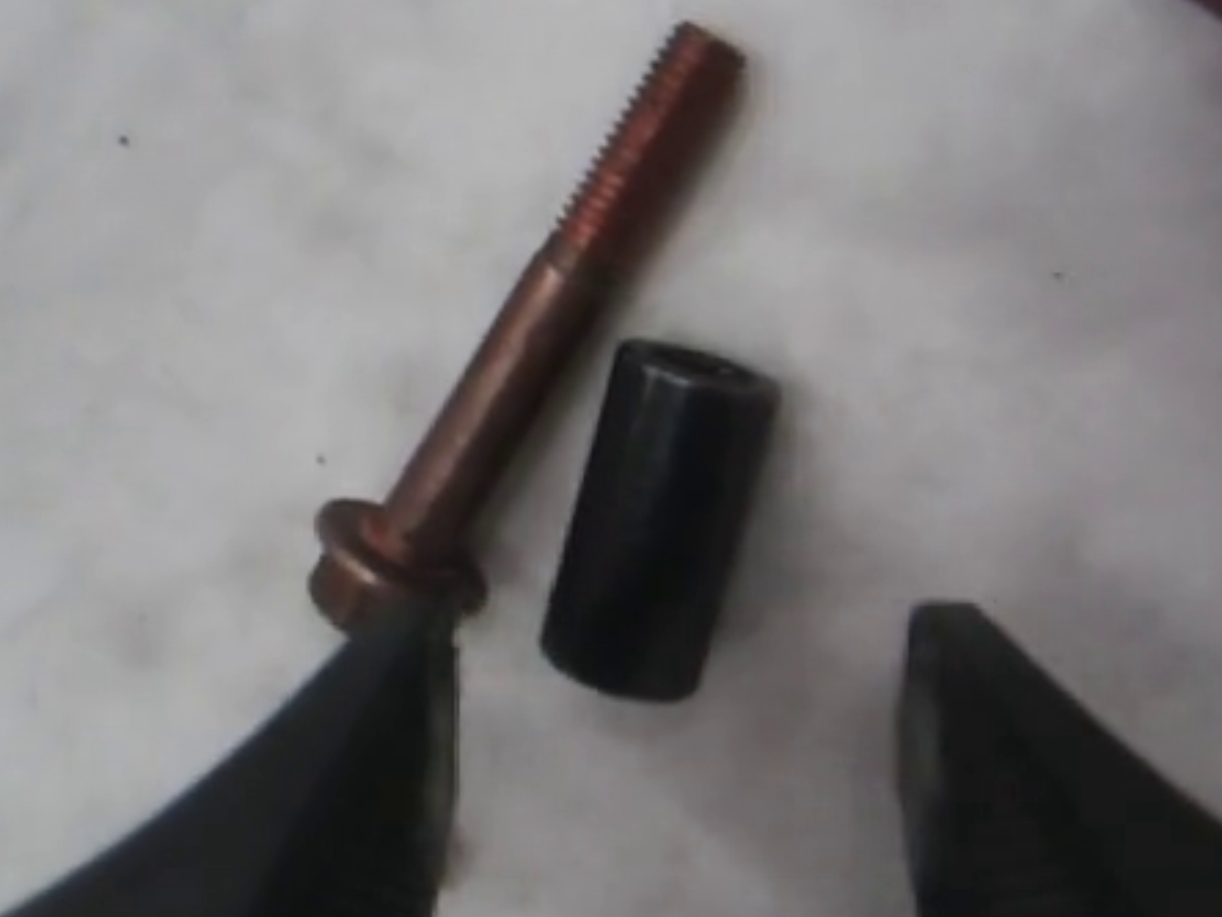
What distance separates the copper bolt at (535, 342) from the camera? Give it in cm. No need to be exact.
14 centimeters

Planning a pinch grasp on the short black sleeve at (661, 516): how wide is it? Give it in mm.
18 millimeters

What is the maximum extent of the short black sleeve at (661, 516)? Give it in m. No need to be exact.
0.04 meters

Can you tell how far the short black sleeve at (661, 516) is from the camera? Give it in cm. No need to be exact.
14 centimeters

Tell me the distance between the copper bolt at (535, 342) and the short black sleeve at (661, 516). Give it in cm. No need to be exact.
2 centimeters

